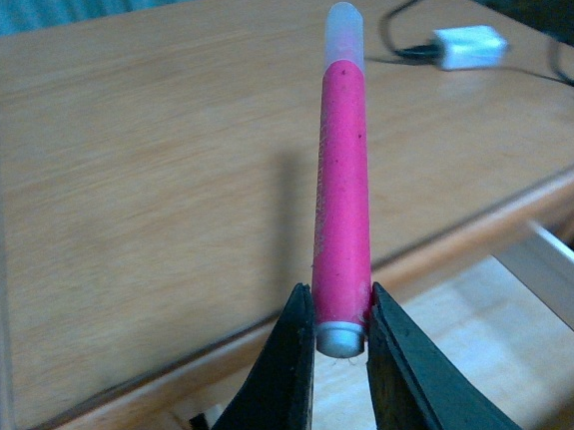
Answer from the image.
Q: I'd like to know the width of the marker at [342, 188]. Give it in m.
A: 0.015 m wide.
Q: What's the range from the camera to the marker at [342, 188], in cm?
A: It's roughly 11.4 cm from the lens.
